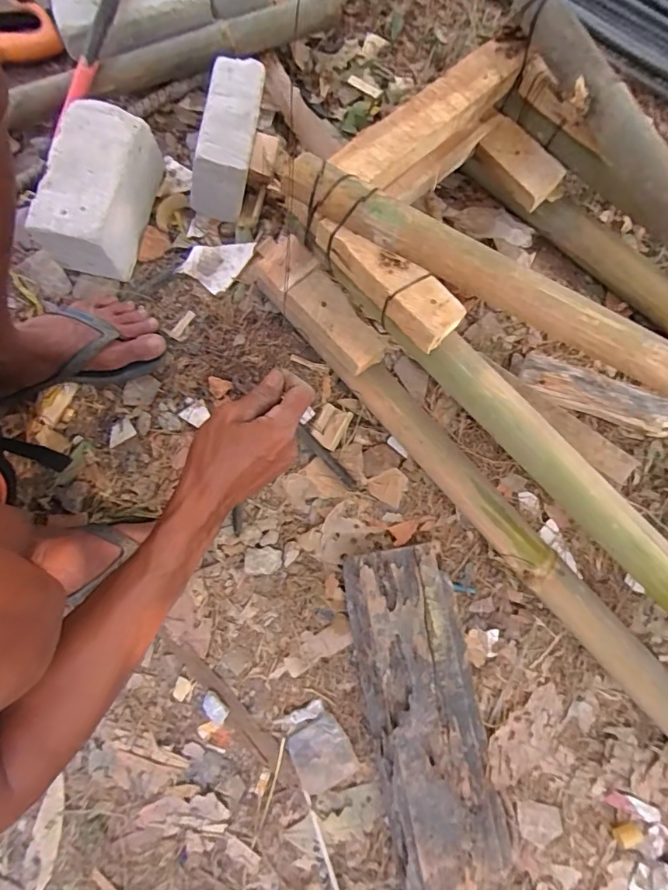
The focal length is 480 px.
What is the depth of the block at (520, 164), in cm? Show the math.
Opposite edges: (485, 136), (552, 195)
True span ≈ 12.4 cm
Apparent span = √((552 − 485)² + (195 − 136)²) = 89 px
Depth = focal length × true span ÷ apparent span = 480 × 12.4 ÷ 89 = 66.9 cm
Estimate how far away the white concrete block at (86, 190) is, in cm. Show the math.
Opposite edges: (120, 107), (68, 270)
True span ≈ 23.4 cm
Apparent span = √((120 − 68)² + (270 − 107)²) = 171 px
Depth = focal length × true span ÷ apparent span = 480 × 23.4 ÷ 171 = 65.7 cm
